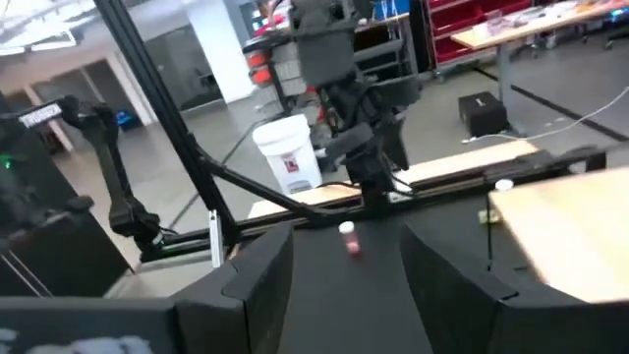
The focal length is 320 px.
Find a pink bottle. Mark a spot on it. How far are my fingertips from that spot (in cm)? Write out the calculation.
Where the fingertips would meet: pixel (346, 233), depth ≈ 10.9 cm
Pink bottle: pixel (346, 239), depth ≈ 61.9 cm
Ahead = object depth − fingertip depth = 61.9 − 10.9 = 51.0 cm
Right of the fingertips ≈ 4.9 cm
Down from the fingertips ≈ 9.9 cm
Distance = √(ahead² + right² + down²) = √(51.0² + 4.9² + 9.9²) = 52.2 cm
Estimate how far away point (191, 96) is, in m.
5.175
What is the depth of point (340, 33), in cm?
37.0
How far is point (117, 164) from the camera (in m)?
0.771
